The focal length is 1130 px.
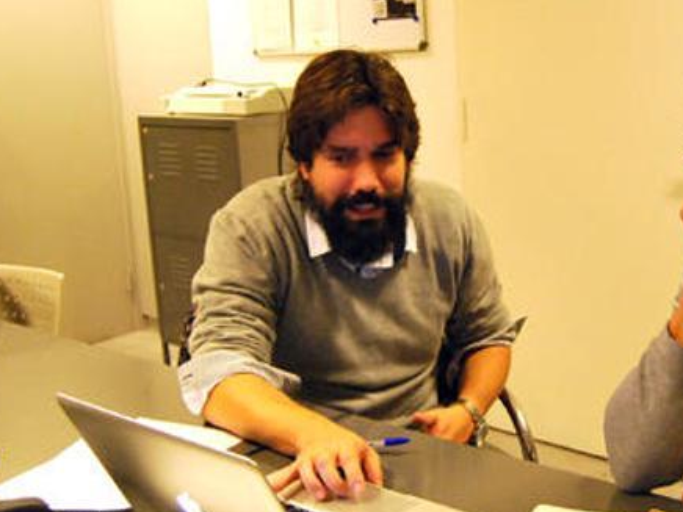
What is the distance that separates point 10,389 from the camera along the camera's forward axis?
221 centimetres

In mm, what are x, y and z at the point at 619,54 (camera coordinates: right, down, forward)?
(838, -612, 3352)

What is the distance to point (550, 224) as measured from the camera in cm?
366

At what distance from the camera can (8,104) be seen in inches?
206

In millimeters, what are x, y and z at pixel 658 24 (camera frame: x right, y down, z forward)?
(924, -680, 3231)

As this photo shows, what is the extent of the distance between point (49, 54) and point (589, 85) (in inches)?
113

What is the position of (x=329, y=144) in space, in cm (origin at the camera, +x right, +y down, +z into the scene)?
(-2, -20, 208)

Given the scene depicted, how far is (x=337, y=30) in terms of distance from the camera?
4285 millimetres

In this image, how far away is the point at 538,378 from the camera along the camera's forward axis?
150 inches

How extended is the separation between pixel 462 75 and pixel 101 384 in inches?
81.0

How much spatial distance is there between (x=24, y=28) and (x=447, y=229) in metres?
3.59

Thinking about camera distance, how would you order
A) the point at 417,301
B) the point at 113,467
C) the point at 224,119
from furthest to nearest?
the point at 224,119 > the point at 417,301 > the point at 113,467

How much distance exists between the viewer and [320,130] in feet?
6.80

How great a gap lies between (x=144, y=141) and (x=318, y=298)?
2793 millimetres

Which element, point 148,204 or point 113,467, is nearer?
point 113,467

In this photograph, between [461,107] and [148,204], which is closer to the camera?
[461,107]

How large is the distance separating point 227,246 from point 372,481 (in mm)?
681

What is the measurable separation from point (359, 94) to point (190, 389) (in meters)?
0.60

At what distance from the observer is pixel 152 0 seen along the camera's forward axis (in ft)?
17.5

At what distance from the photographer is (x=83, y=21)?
546 cm

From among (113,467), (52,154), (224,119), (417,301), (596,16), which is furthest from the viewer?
(52,154)

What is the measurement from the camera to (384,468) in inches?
63.7

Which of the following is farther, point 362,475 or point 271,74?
point 271,74
